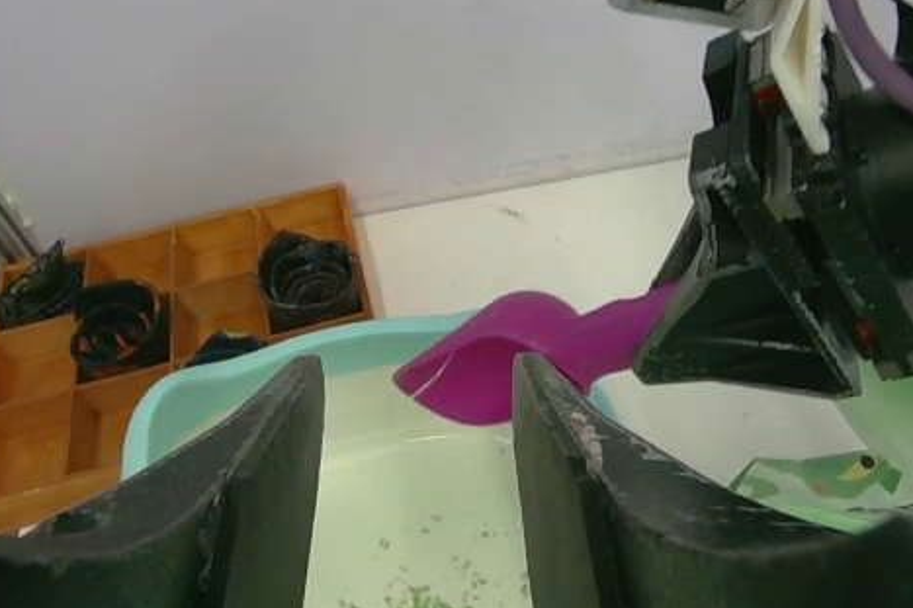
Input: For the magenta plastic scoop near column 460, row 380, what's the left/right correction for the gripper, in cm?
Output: 2.0 cm right.
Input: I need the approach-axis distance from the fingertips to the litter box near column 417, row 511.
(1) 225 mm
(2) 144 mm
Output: (2)
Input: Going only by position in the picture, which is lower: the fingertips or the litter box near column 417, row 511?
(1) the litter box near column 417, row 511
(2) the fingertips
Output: (1)
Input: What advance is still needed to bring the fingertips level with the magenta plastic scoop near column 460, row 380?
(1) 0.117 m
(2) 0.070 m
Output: (1)
